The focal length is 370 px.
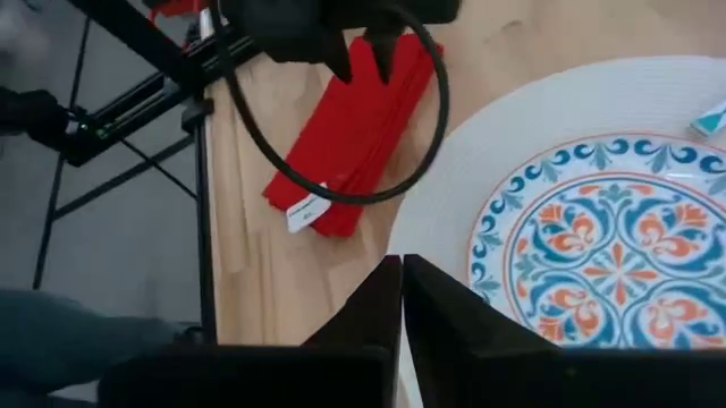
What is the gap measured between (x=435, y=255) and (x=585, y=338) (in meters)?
0.122

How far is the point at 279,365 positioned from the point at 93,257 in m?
2.355

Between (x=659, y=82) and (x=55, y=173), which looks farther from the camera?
(x=55, y=173)

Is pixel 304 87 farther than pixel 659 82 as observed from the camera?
Yes

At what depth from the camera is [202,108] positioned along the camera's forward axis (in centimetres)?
52.3

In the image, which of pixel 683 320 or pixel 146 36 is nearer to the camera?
pixel 683 320

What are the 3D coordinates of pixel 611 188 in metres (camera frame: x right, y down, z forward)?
(0.184, -0.013, 0.271)

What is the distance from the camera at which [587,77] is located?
1.024ft

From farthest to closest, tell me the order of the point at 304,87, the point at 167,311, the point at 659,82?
the point at 167,311
the point at 304,87
the point at 659,82

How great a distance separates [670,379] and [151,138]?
231.7cm

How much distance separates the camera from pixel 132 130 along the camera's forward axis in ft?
1.926

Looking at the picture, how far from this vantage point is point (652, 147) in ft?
0.859

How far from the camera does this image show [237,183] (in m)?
0.450

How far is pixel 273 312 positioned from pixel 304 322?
38 mm

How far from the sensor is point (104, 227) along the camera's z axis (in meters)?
1.958

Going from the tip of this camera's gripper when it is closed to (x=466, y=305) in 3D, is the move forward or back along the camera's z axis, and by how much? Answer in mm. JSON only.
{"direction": "back", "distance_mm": 38}

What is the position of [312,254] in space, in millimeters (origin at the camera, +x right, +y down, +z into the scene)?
(-52, 48, 369)

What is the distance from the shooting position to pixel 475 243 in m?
0.290

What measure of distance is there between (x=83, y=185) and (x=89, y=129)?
202.6 centimetres

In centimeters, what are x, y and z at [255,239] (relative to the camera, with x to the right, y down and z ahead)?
(-12.1, 3.7, 40.6)

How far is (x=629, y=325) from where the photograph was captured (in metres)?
0.240

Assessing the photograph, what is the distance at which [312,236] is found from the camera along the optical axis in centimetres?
37.7

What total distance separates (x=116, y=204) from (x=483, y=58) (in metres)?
2.196

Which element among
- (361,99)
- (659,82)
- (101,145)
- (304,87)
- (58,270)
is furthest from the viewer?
(58,270)

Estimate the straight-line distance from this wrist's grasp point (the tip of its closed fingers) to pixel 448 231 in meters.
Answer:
0.215

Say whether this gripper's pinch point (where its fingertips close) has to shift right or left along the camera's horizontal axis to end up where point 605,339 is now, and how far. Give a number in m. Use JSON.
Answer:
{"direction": "right", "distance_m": 0.150}

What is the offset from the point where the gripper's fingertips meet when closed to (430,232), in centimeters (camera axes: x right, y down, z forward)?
(4.7, 0.5, 21.3)
